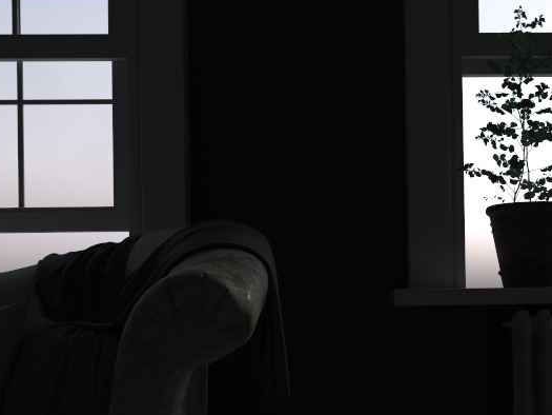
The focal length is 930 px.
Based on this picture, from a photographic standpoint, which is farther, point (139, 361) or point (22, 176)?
point (22, 176)

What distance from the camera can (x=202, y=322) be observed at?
7.76ft

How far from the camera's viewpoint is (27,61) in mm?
4150

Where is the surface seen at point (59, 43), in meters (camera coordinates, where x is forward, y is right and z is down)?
(4.10, -0.89, -0.67)

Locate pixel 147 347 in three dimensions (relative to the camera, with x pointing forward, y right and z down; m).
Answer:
(2.37, -0.32, 0.35)

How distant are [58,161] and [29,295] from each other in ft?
2.88

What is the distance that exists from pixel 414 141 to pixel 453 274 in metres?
0.58

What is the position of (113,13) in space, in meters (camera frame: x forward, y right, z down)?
(4.10, -0.67, -0.80)

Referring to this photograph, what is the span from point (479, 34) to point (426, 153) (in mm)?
566

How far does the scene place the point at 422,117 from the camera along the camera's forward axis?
155 inches

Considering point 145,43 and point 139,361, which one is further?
point 145,43

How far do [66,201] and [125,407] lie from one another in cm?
189

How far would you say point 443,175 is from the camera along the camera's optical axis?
391 cm

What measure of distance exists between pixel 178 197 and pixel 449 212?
3.72ft

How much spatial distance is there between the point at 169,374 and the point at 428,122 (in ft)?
6.48

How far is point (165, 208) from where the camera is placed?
397 centimetres

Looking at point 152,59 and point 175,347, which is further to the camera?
point 152,59

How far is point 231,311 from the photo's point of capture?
2348mm

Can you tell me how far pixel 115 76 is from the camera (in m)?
4.13

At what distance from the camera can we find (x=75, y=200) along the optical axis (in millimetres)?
4104

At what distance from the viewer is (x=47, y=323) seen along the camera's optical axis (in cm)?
316
